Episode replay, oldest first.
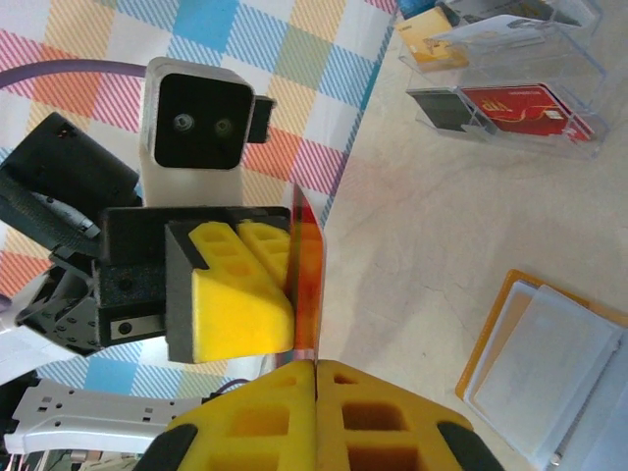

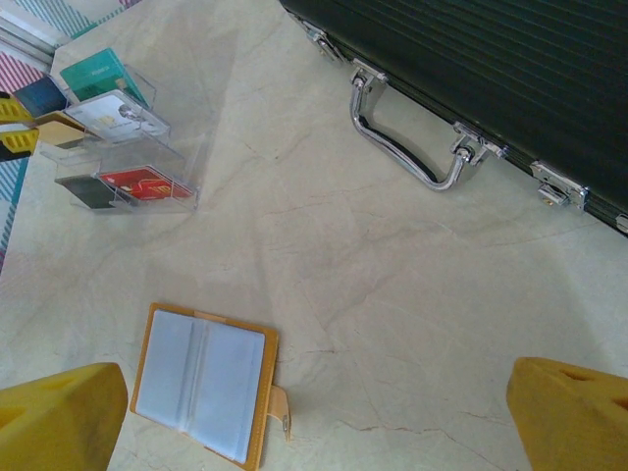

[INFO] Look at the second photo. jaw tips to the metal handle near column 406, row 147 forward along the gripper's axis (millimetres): 202
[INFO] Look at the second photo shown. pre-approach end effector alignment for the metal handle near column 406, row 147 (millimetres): right: 66, then up: 9
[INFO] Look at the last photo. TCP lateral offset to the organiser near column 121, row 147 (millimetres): left: 192
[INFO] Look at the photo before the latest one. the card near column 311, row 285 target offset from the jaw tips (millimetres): left: 1, then up: 16, then forward: 18
